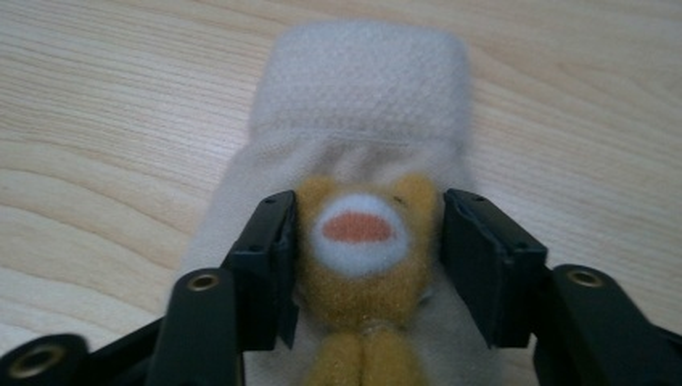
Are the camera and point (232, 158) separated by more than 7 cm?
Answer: Yes.
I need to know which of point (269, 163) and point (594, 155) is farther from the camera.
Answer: Point (594, 155).
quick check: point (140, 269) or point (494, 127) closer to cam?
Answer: Point (140, 269).
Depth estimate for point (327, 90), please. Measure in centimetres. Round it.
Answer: 11 cm.
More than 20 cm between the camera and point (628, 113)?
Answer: No.
